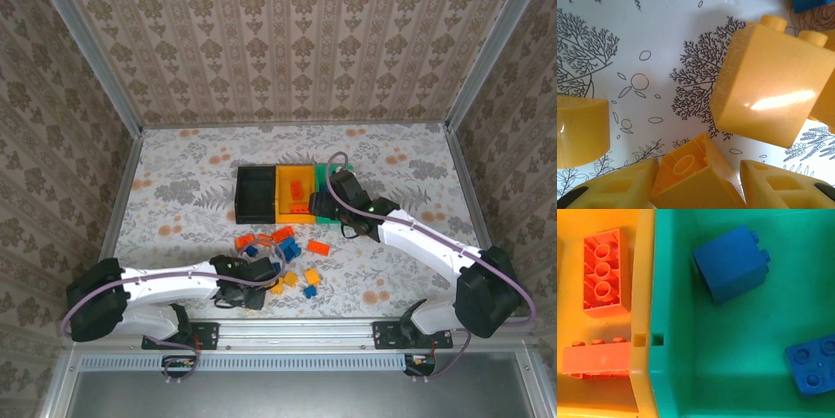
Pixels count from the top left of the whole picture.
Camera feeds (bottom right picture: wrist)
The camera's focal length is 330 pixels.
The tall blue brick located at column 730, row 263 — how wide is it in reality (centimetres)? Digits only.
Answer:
4.0
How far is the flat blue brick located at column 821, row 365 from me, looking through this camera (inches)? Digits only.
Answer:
7.6
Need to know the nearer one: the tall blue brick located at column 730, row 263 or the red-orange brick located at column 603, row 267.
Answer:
tall blue brick
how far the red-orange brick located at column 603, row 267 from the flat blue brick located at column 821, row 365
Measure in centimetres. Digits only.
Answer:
16.7
